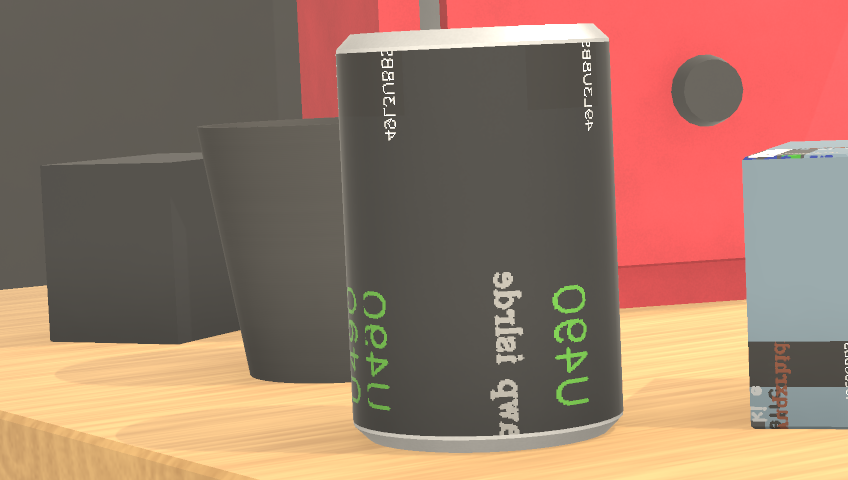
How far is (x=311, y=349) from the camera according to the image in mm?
726

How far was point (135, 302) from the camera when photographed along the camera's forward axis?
85.6 cm

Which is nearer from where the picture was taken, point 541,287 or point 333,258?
point 541,287

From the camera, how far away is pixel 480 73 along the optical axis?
576 mm

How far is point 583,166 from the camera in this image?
0.589 m

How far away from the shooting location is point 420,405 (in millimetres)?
587

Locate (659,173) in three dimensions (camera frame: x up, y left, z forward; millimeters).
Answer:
(26, -93, 889)

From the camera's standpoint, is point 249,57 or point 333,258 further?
point 249,57

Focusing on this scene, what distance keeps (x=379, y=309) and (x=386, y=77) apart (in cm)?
6.1

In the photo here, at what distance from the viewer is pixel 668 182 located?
89.1 centimetres

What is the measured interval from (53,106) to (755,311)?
75.5 centimetres

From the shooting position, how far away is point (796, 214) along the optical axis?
23.47 inches

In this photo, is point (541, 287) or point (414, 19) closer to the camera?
point (541, 287)

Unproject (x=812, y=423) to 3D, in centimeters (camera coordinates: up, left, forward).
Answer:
(-4.9, -10.3, 60.0)

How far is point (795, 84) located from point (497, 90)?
34.9 cm

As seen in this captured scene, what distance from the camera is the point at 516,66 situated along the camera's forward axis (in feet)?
1.893

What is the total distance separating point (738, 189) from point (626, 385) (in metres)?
0.222
